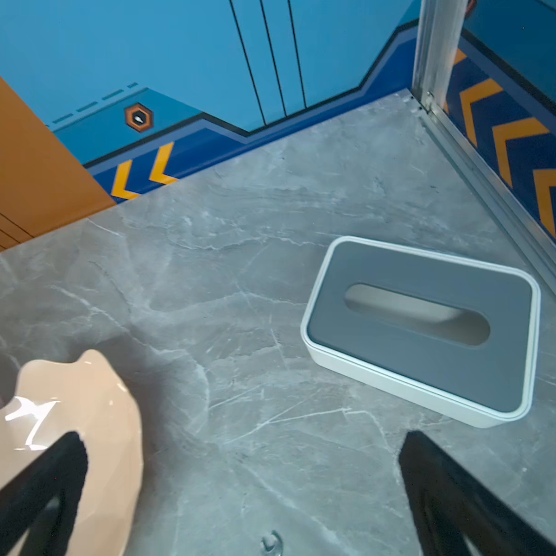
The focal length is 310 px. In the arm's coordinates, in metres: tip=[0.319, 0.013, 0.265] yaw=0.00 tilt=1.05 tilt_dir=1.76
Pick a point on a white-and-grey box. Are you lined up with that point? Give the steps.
White-and-grey box: pixel (421, 327)
Where the gripper would land if lowered vertically: (325, 466)
Offset right in the image ≈ 0.103 m
Offset up in the image ≈ 0.098 m
Image right, in the arm's axes = (cos(yaw), sin(yaw)) = (cos(0.00), sin(0.00)) = (1.000, 0.000)
Image up, in the arm's axes = (-sin(yaw), cos(yaw)) = (0.000, 1.000)
Move = offset right × image right + offset up × image up = 0.103 × (1.000, 0.000) + 0.098 × (0.000, 1.000) = (0.103, 0.098) m
New position = tip + move = (0.319, 0.013) + (0.103, 0.098) = (0.422, 0.111) m
Length of the move = √(0.103² + 0.098²) = 0.142 m
Lined up (within 0.02 m)? 0.142 ≥ 0.02, so no
